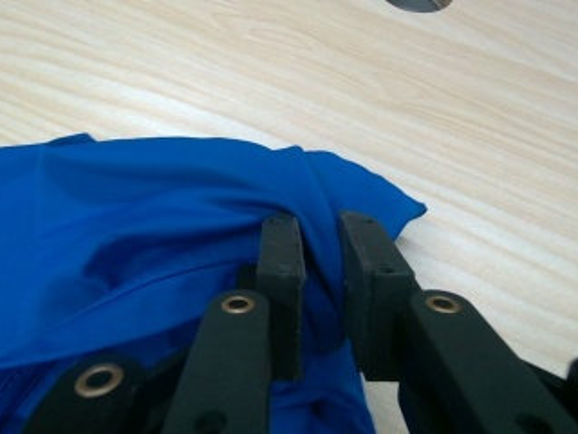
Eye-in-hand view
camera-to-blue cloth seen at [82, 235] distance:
6 inches
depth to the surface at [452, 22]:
9 inches
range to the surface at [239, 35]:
9 inches
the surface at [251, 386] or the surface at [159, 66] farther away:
The surface at [159, 66]
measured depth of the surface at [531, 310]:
6 inches
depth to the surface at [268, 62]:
8 inches
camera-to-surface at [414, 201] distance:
7 inches
